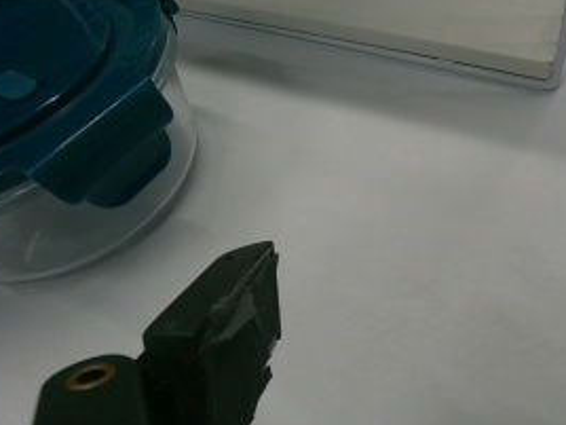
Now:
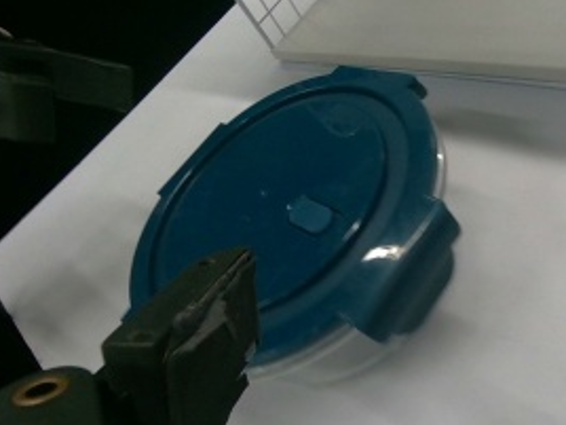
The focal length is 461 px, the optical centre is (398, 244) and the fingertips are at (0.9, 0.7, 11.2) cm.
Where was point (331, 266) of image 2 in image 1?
[23, 130]
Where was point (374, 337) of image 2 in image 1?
[62, 197]
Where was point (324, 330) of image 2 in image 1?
out of view
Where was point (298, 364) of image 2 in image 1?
out of view
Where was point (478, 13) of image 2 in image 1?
out of view
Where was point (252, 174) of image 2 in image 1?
out of view
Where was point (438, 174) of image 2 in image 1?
[159, 62]
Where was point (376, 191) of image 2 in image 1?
[90, 70]
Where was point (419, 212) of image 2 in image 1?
[124, 86]
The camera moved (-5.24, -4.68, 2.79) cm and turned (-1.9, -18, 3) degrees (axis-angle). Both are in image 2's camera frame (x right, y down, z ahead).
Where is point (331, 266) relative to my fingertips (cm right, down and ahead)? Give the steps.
In image 1: (23, 130)
Lens distortion: small
Corrected for the turn = (23, 130) rotated by (1.9, 18, -3) degrees = (214, 148)
Parallax in y = 148 - 266 = -118 px
Pixels from centre = 148 - 244 = -96 px
Depth = (focal length * move down - pixels from centre * move ahead) / parallax = (461 * (-4.68) - (-96) * 2.79) / (-118) = (-2157.48 - (-267.84)) / (-118) = -1889.64 / (-118) = 16.0 cm
Right of the camera = (x - centre x) * depth / focal length = (331 - 398) * 16.0 / 461 = -2.3 cm
Down from the camera = (y - centre y) * depth / focal length = (266 - 244) * 16.0 / 461 = 0.8 cm
From the fingertips = (right, down, depth) - fingertips = (-2.3, 0.8, 16.0) - (0.9, 0.7, 11.2) = (-3.2, 0.1, 4.8) cm
Between the fingers? no
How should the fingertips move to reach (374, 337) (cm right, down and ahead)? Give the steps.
In image 1: (62, 197)
Lens distortion: small
Corrected for the turn = (62, 197) rotated by (1.9, 18, -3) degrees = (245, 201)
Parallax in y = 201 - 337 = -136 px
Pixels from centre = 201 - 244 = -43 px
Depth = (focal length * move down - pixels from centre * move ahead) / parallax = (461 * (-4.68) - (-43) * 2.79) / (-136) = (-2157.48 - (-119.97)) / (-136) = -2037.51 / (-136) = 15.0 cm
Right of the camera = (x - centre x) * depth / focal length = (374 - 398) * 15.0 / 461 = -0.8 cm
Down from the camera = (y - centre y) * depth / focal length = (337 - 244) * 15.0 / 461 = 3.0 cm
From the fingertips = (right, down, depth) - fingertips = (-0.8, 3.0, 15.0) - (0.9, 0.7, 11.2) = (-1.7, 2.3, 3.8) cm
Between the fingers? no
